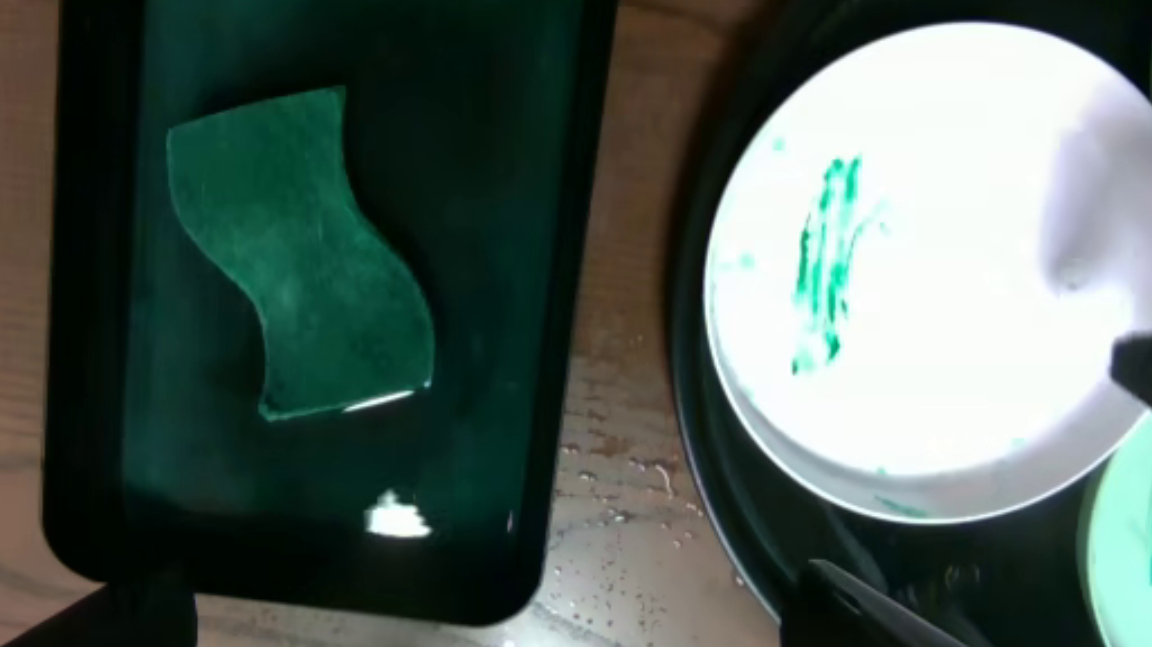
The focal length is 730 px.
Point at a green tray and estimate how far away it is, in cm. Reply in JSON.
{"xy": [540, 272], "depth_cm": 29.6}
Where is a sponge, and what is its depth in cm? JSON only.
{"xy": [306, 250], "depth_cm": 26.9}
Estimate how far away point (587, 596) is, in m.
0.31
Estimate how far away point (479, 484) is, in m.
0.31
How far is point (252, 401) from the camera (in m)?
0.30
